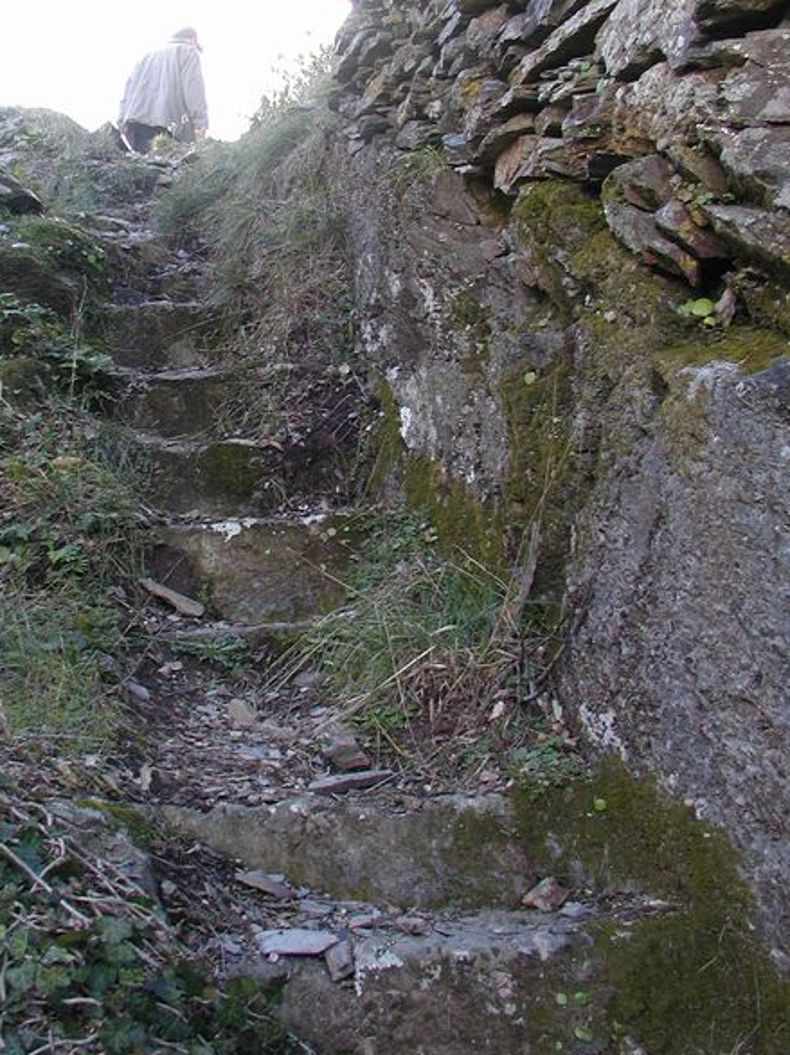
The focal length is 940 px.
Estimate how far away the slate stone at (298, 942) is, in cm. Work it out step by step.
Edge pixels: (257, 944), (339, 939)
True size ~ 19.6 cm
Apparent size = sqrt((339 - 257)**2 + (944 - 939)**2) = 82 px
Distance = focal length * true size / apparent size = 940 * 19.6 / 82 = 224.7 cm
